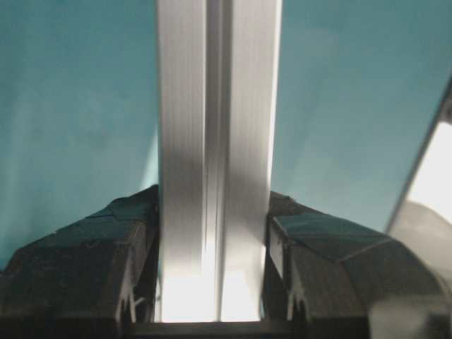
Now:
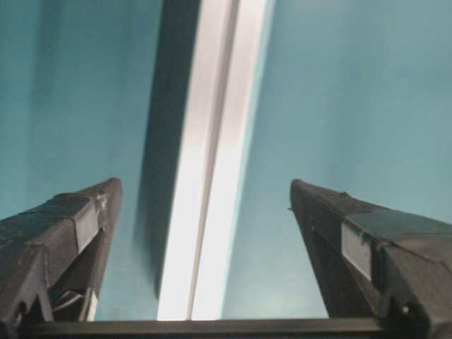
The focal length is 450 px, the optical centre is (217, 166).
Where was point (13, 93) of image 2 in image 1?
[50, 19]
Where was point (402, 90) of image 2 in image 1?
[293, 53]
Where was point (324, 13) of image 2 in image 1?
out of view
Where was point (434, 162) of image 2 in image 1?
[305, 100]
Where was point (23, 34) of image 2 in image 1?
out of view
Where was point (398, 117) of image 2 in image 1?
[287, 69]
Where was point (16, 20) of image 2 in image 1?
out of view
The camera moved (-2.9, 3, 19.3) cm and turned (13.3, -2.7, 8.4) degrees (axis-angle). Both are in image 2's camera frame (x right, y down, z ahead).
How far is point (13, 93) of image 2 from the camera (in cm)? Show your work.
Same point in image 1: (50, 19)
Lens distortion: small
With the camera's turn undone = (50, 19) rotated by (-13.3, 2.7, -8.4) degrees = (69, 152)
Parallax in y = 152 − 93 = 59 px
Pixels from centre = 152 − 166 = -14 px
Depth = (focal length × move down − pixels from centre × move ahead) / parallax = (450 × 3 − (-14) × 19.3) / 59 = (1350 − (-270.2)) / 59 = 1620.2 / 59 = 27.5 cm
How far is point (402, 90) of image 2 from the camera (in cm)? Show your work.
Same point in image 1: (293, 53)
Lens distortion: small
With the camera's turn undone = (293, 53) rotated by (-13.3, 2.7, -8.4) degrees = (303, 148)
Parallax in x = 303 − 402 = -99 px
Pixels from centre = 303 − 217 = 86 px
Depth = (focal length × move right − pixels from centre × move ahead) / parallax = (450 × (-2.9) − 86 × 19.3) / (-99) = (-1305 − 1659.8) / (-99) = -2964.8 / (-99) = 29.9 cm
